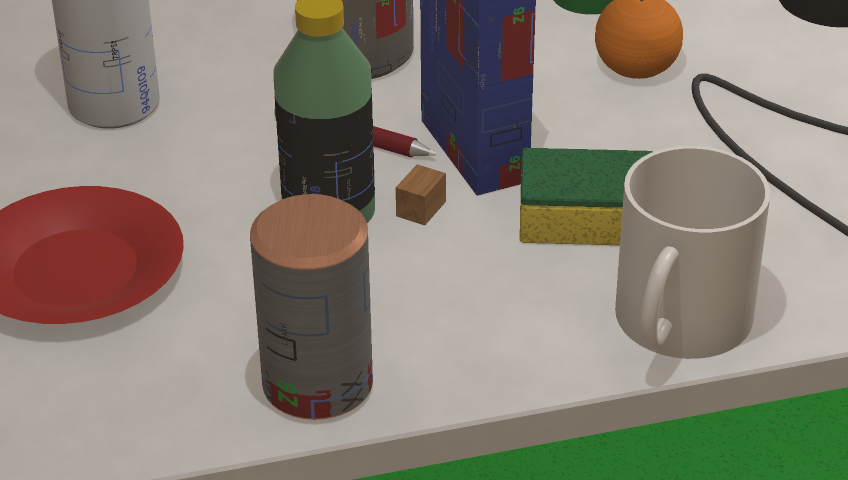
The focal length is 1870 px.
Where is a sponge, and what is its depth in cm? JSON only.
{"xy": [573, 195], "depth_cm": 120.4}
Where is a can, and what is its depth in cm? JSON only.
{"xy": [313, 305], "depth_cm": 103.8}
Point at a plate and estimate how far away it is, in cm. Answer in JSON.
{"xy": [84, 253], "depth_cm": 121.5}
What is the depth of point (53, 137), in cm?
132.5
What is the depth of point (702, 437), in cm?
208.8
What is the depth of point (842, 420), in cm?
210.7
